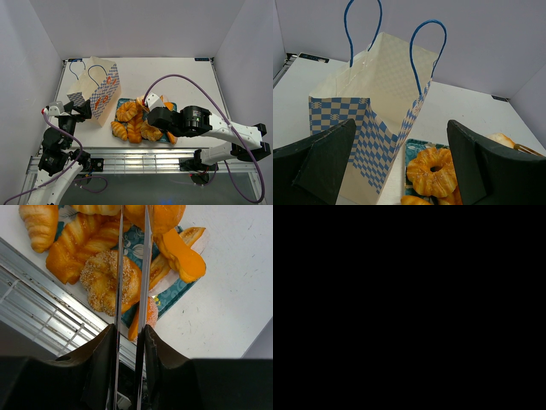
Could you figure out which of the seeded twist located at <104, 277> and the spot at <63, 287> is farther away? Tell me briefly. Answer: The farther one is the spot at <63, 287>.
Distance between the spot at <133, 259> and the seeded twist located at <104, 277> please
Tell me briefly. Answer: Around 11.0 cm, point to point.
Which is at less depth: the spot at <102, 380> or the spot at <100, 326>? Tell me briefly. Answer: That would be the spot at <102, 380>.
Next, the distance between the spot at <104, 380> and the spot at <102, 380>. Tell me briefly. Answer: I get 0.7 cm.
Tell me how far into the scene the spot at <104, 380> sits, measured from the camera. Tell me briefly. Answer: It's roughly 9.0 cm from the lens.
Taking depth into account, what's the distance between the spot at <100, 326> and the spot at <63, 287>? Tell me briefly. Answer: Best guess: 12.9 cm.
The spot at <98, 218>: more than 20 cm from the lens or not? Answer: Yes.
